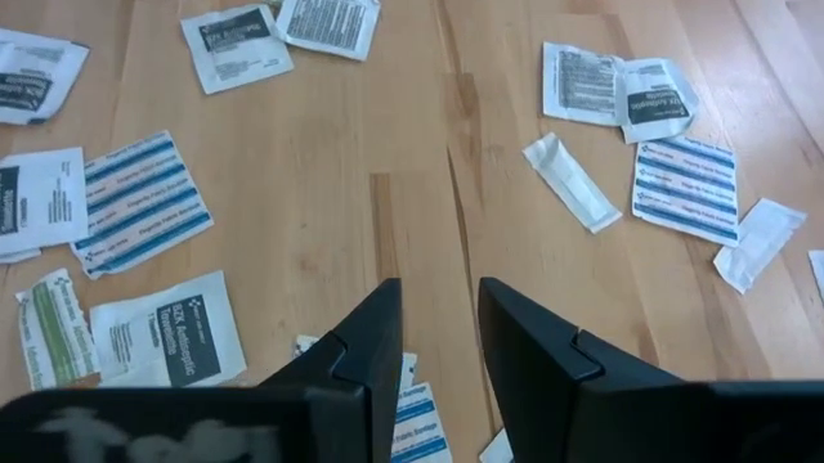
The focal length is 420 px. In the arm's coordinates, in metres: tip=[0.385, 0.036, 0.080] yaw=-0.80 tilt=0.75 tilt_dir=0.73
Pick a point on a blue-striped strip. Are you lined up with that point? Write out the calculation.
Blue-striped strip: at (645, 161)
Where the gripper would land if it went straight down: (427, 344)
Error right in the picture: about 0.126 m
Error up in the picture: about 0.103 m
Picture right, in the arm's axes = (cos(yaw), sin(yaw)) = (cos(-0.80), sin(-0.80)) = (0.697, -0.717)
Picture up, in the arm's axes = (-sin(yaw), cos(yaw)) = (0.717, 0.697)
Move = error right * picture right + error up * picture up = 0.126 * (0.697, -0.717) + 0.103 * (0.717, 0.697) = (0.162, -0.019) m
Goal = tip + move = (0.385, 0.036) + (0.162, -0.019) = (0.547, 0.017) m
Length of the move = sqrt(0.162^2 + (-0.019)^2) = 0.163 m
Lined up (within 0.02 m)? 0.163 >= 0.02, so no
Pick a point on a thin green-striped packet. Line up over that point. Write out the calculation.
Thin green-striped packet: at (58, 346)
Where the gripper would land if it went straight down: (427, 344)
Error right in the picture: about -0.156 m
Error up in the picture: about -0.004 m
Picture right, in the arm's axes = (cos(yaw), sin(yaw)) = (cos(-0.80), sin(-0.80)) = (0.697, -0.717)
Picture up, in the arm's axes = (-sin(yaw), cos(yaw)) = (0.717, 0.697)
Move = error right * picture right + error up * picture up = -0.156 * (0.697, -0.717) + (-0.004) * (0.717, 0.697) = (-0.112, 0.109) m
Goal = tip + move = (0.385, 0.036) + (-0.112, 0.109) = (0.273, 0.145) m
Length of the move = sqrt((-0.112)^2 + 0.109^2) = 0.156 m
Already lined up (within 0.02 m)? 0.156 >= 0.02, so no
